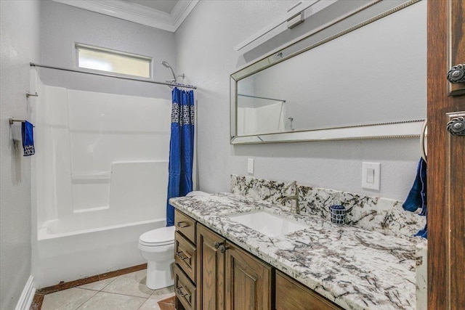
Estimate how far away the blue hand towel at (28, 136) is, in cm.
170.7
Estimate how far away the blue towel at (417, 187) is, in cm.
78.0
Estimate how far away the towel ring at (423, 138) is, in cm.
54.0
